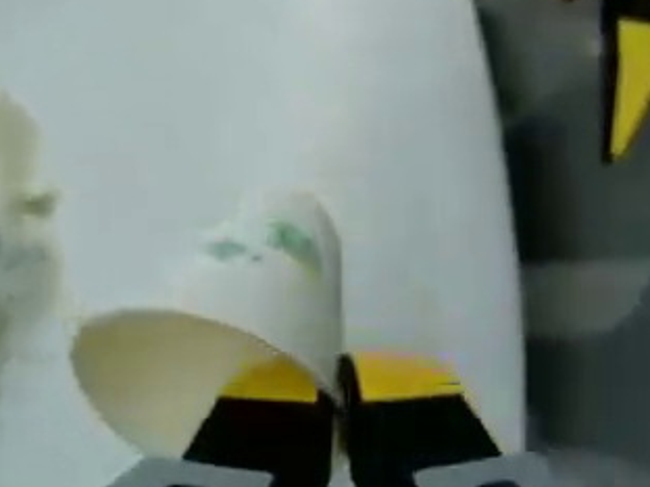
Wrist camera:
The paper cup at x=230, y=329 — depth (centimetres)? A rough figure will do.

9 cm

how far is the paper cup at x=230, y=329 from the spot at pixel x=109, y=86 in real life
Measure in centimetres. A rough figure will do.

29 cm

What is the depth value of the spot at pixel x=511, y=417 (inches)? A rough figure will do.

9 in

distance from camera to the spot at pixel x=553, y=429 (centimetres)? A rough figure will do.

23 cm

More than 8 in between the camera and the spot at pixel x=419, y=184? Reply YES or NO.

YES

